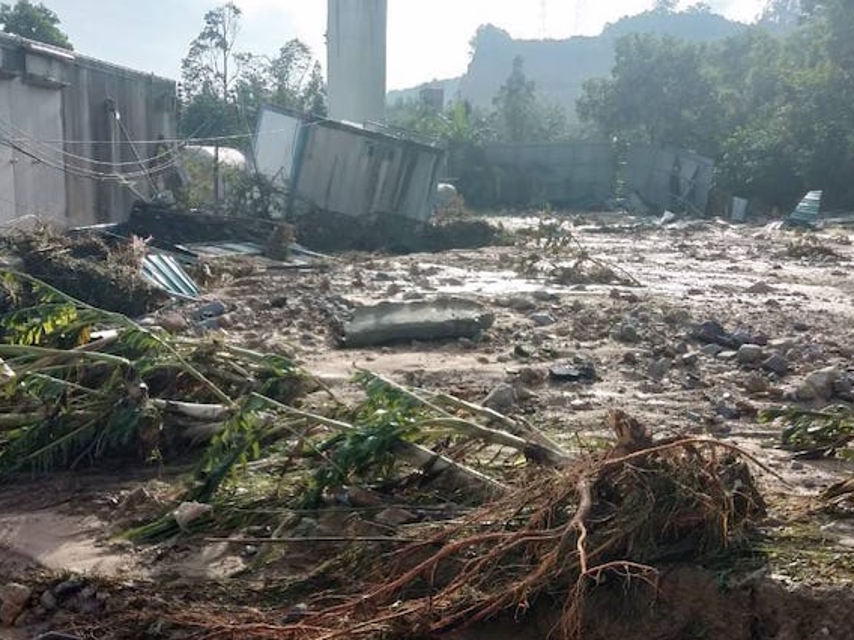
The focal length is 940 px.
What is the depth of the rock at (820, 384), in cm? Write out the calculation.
Opposite edges: (793, 392), (839, 381)
True size ≈ 25.3 cm
Size in pixels = √((839 - 793)² + (392 - 381)²) = 47 px
Depth = focal length × true size / size in pixels = 940 × 25.3 / 47 = 506.0 cm
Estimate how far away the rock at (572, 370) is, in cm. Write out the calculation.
Opposite edges: (547, 370), (596, 369)
True size ≈ 29.2 cm
Size in pixels = √((596 - 547)² + (370 - 369)²) = 49 px
Depth = focal length × true size / size in pixels = 940 × 29.2 / 49 = 560.2 cm
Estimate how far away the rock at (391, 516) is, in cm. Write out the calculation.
Opposite edges: (373, 521), (413, 513)
True size ≈ 14.0 cm
Size in pixels = √((413 - 373)² + (521 - 513)²) = 41 px
Depth = focal length × true size / size in pixels = 940 × 14.0 / 41 = 321.0 cm
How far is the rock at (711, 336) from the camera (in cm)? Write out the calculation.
Opposite edges: (696, 324), (737, 348)
True size ≈ 33.1 cm
Size in pixels = √((737 - 696)² + (348 - 324)²) = 48 px
Depth = focal length × true size / size in pixels = 940 × 33.1 / 48 = 648.2 cm
